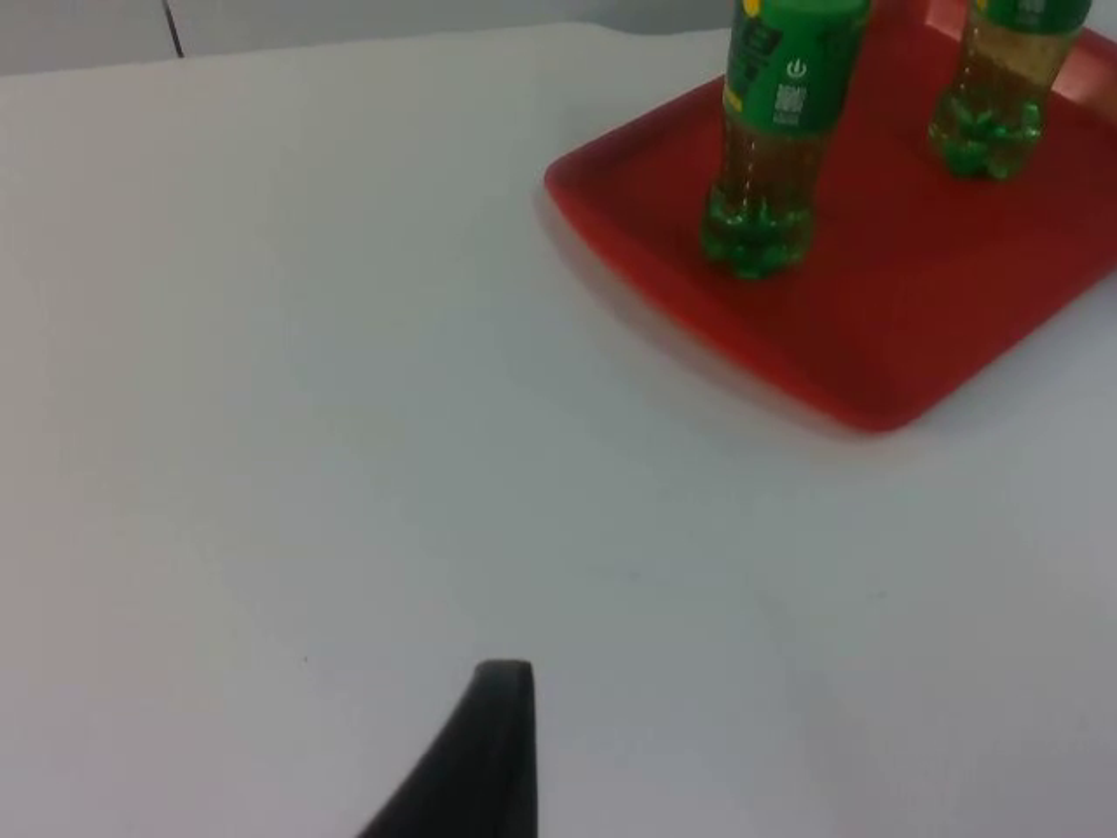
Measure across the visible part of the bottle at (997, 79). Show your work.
Real size: about 5.1 cm
Opposite edges: (958, 67), (1046, 95)
Size in the image = sqrt((1046 - 958)^2 + (95 - 67)^2) = 92 px
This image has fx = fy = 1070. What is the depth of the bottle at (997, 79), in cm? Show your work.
Depth = focal length * real size / size in the image = 1070 * 5.1 / 92 = 59.3 cm
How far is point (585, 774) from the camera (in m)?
0.404
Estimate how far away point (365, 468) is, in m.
0.494
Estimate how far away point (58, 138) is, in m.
0.647
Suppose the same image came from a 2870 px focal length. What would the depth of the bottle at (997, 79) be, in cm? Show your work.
Depth = focal length * real size / size in the image = 2870 * 5.1 / 92 = 159.1 cm
